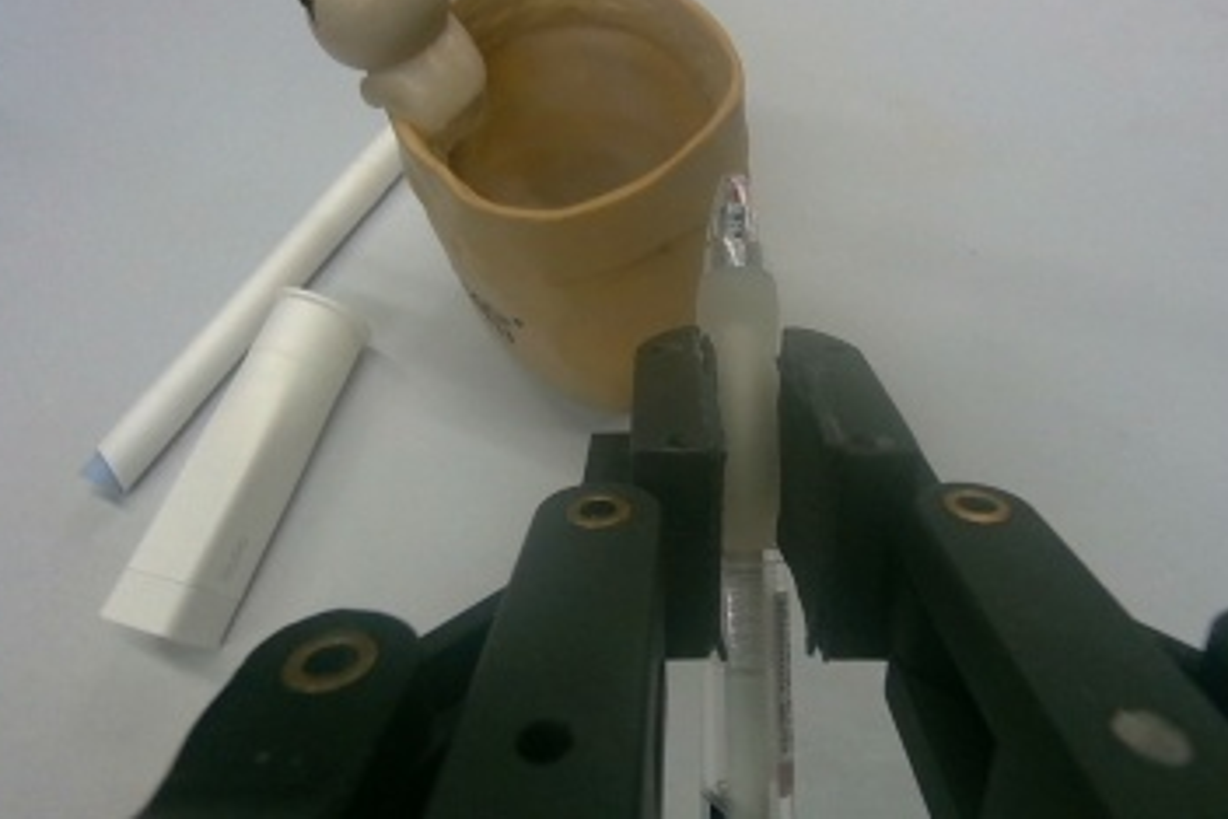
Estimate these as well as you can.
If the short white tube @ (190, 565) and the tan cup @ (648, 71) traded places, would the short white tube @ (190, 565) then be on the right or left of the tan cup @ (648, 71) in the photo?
right
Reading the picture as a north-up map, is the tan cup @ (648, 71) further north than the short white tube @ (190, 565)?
yes
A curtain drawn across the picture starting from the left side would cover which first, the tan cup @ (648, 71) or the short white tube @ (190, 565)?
the short white tube
